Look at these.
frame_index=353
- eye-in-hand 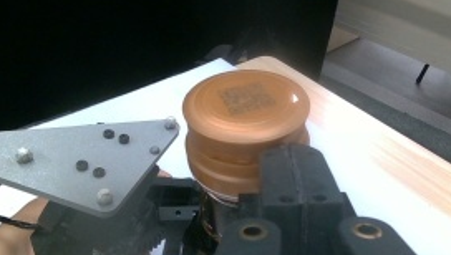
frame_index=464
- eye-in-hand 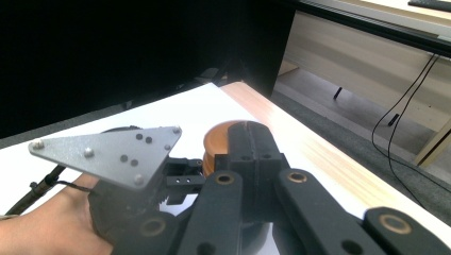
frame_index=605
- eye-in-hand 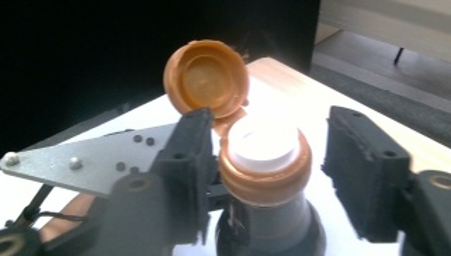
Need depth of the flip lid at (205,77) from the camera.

About 14.5cm from the camera.

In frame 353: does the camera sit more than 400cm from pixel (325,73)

No

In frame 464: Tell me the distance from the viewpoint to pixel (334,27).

The depth is 130.4cm.

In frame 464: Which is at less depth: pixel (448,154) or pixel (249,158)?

Pixel (249,158) is nearer.

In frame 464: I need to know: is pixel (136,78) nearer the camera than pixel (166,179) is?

No

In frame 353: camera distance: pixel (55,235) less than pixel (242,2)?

Yes

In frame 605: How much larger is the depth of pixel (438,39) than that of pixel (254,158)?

Estimated 109.4cm.

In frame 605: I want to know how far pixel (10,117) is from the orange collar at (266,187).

Roughly 94.5cm in a straight line.

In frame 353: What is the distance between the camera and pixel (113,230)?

That's 17.8cm.

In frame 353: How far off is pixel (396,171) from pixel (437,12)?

Best guess: 110.8cm.

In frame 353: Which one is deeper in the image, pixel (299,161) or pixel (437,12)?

The more distant is pixel (437,12).

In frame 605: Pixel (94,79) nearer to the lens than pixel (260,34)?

Yes

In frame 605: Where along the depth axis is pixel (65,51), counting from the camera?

It's about 84.0cm away.

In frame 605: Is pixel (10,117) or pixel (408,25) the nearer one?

It looks like pixel (10,117) is nearer.

